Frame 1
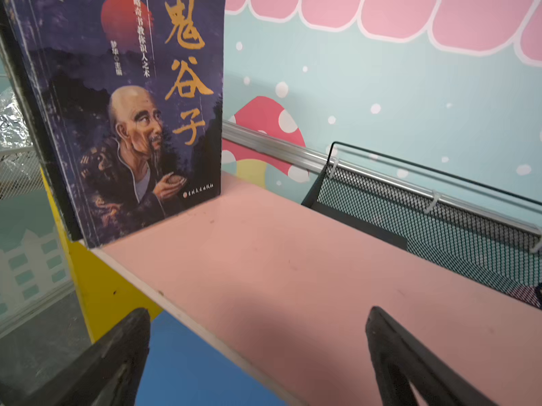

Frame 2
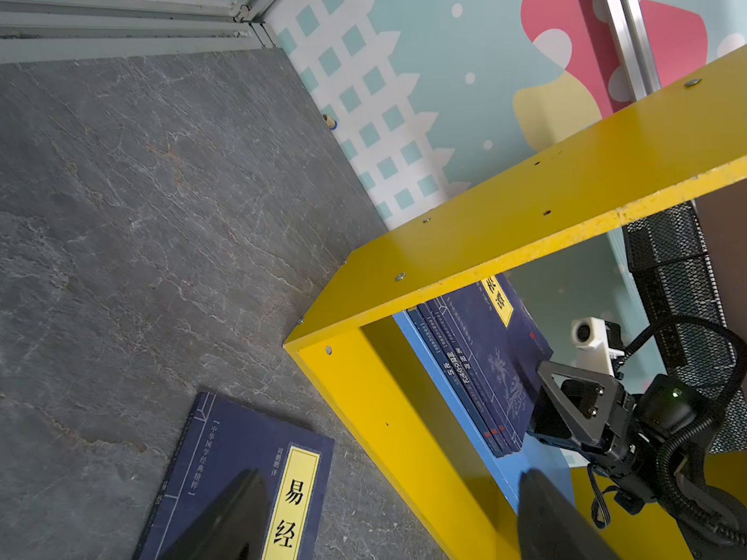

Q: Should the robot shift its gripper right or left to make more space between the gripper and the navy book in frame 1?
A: right
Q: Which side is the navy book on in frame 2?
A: left
